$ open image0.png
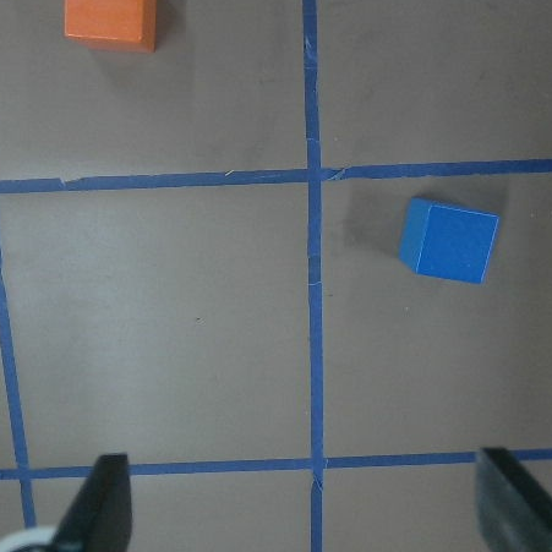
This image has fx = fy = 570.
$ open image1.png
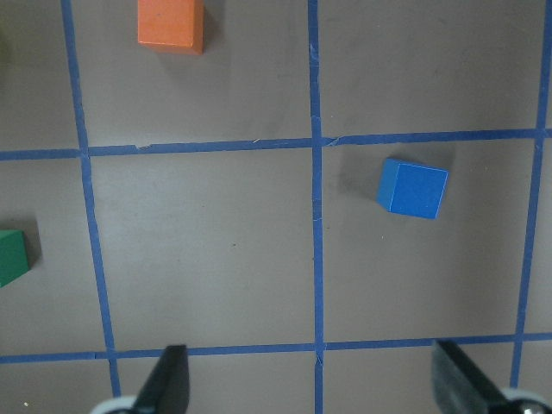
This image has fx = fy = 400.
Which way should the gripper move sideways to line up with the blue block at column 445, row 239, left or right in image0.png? right
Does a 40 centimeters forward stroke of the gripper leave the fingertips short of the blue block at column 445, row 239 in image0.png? no
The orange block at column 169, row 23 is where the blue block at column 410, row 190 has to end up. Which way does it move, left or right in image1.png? left
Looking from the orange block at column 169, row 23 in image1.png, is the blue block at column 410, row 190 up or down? down
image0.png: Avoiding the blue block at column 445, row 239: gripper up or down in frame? down
